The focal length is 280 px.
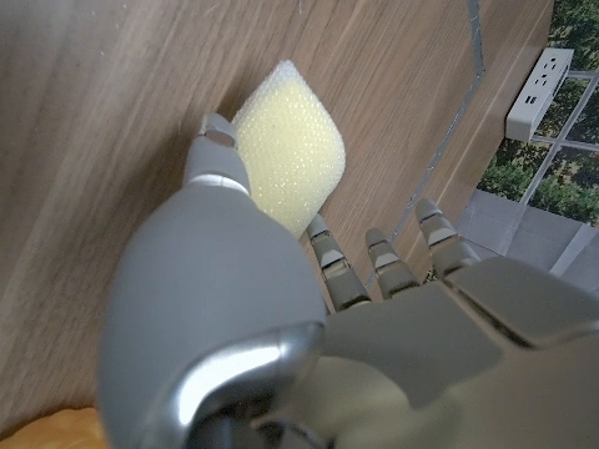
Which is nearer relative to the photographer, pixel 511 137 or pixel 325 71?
pixel 325 71

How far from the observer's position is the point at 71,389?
16.8 centimetres

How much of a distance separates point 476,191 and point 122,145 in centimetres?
66.1

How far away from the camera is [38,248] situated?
132 millimetres

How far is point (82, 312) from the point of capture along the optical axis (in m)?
0.155

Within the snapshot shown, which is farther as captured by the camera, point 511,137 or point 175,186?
point 511,137

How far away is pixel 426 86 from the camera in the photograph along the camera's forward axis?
0.300 meters

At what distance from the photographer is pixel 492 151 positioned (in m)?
0.565

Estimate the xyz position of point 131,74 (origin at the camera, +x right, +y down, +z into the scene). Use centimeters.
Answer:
(-7.5, -6.2, 13.0)

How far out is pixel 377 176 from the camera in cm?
30.5

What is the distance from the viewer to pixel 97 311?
160 mm

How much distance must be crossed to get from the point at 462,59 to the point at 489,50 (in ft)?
0.272

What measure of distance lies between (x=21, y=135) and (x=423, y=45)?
0.304 m

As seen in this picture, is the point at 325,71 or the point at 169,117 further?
the point at 325,71

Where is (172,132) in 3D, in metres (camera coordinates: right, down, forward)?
(-0.067, -0.044, 0.151)

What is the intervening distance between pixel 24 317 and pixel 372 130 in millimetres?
271

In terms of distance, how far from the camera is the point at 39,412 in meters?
0.160
